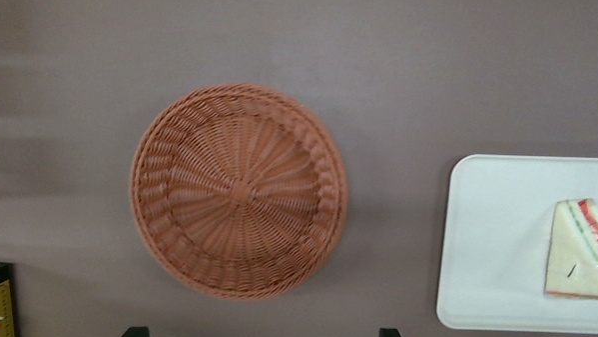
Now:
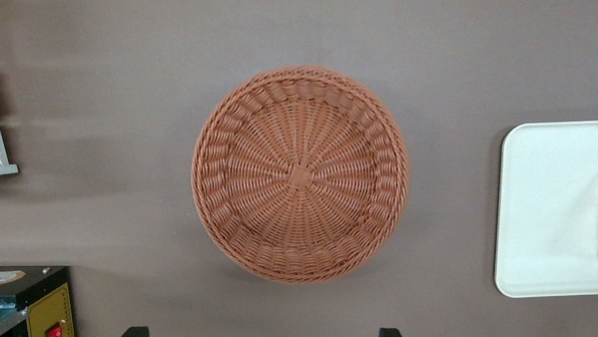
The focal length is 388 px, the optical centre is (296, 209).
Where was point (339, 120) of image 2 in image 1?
[284, 138]
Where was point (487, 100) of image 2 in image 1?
[438, 127]
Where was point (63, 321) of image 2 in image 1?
[1, 318]
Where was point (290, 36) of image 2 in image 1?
[239, 50]
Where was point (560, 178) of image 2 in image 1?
[509, 212]
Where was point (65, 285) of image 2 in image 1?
[6, 282]
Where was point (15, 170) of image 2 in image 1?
out of view
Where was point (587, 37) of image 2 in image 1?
[543, 71]
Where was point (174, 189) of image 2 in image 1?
[118, 195]
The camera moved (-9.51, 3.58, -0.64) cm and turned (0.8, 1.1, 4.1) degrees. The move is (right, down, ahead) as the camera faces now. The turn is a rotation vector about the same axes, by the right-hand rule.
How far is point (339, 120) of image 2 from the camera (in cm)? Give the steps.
Match in image 1: (284, 138)
Lens distortion: small
Corrected for the turn = (284, 138) rotated by (-0.8, -1.1, -4.1) degrees = (272, 145)
Disparity in x = 272 - 339 = -67 px
Pixels from centre = 272 - 296 = -24 px
Depth = (focal length · move right - pixels from centre · move ahead) / disparity = (388 · (-9.51) - (-24) · (-0.64)) / (-67) = (-3689.88 - 15.36) / (-67) = -3705.24 / (-67) = 55.3 cm
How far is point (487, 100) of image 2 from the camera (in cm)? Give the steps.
Match in image 1: (438, 127)
Lens distortion: small
Corrected for the turn = (438, 127) rotated by (-0.8, -1.1, -4.1) degrees = (423, 124)
Disparity in x = 423 - 487 = -64 px
Pixels from centre = 423 - 296 = 127 px
Depth = (focal length · move right - pixels from centre · move ahead) / disparity = (388 · (-9.51) - 127 · (-0.64)) / (-64) = (-3689.88 - (-81.28)) / (-64) = -3608.6 / (-64) = 56.4 cm
